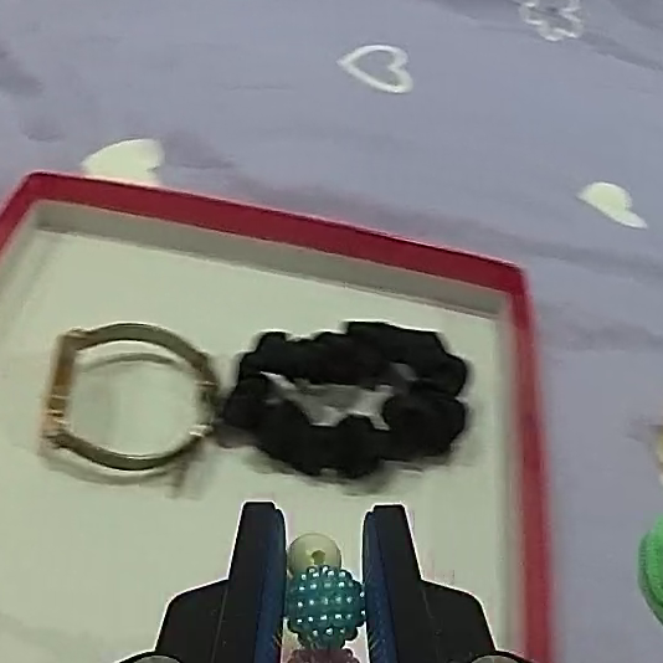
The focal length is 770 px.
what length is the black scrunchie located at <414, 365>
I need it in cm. 8.1
